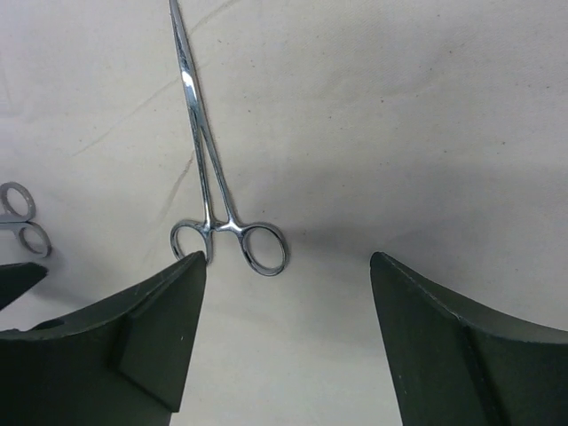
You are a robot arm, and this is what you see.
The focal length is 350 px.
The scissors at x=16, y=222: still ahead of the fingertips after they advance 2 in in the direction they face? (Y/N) Y.
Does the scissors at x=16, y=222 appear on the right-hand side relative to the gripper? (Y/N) N.
